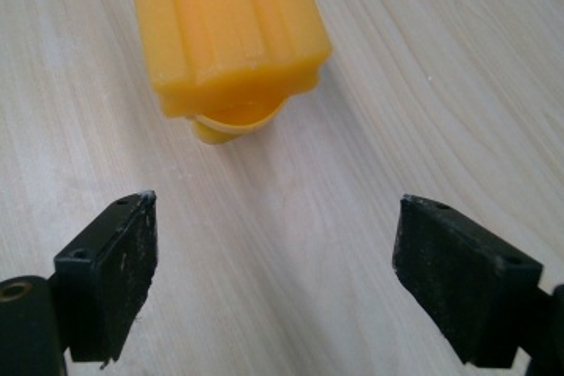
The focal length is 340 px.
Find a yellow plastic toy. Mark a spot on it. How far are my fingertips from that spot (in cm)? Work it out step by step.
Where the fingertips would meet: at (269, 206), depth ≈ 11.2 cm
Yellow plastic toy: at (238, 49), depth ≈ 13.1 cm
Ahead = object depth - fingertip depth = 13.1 - 11.2 = 1.9 cm
Right of the fingertips ≈ -1.0 cm
Down from the fingertips ≈ -5.9 cm
Distance = sqrt(ahead^2 + right^2 + down^2) = sqrt(1.9^2 + (-1.0)^2 + (-5.9)^2) = 6.3 cm
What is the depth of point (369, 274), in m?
0.193
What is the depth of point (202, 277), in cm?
19.0
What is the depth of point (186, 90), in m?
0.132
